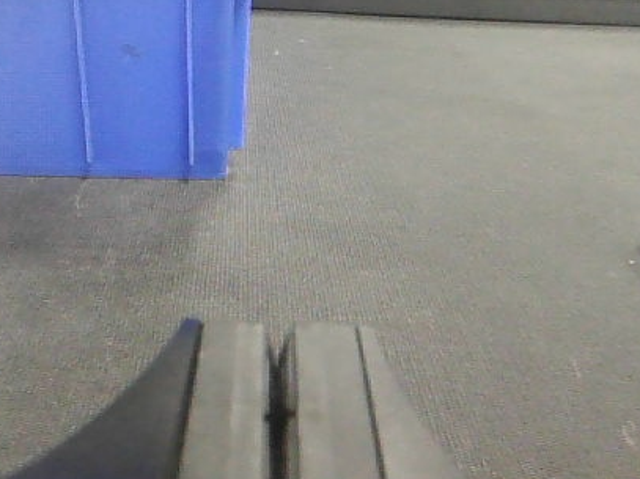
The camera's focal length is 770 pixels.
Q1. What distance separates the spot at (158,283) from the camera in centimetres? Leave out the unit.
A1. 39.1

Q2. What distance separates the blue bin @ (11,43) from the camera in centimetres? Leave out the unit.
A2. 44.6

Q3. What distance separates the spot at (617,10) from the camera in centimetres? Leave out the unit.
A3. 107.9

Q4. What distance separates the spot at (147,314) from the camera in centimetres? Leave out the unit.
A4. 36.5

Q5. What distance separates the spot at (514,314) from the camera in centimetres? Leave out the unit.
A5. 39.3

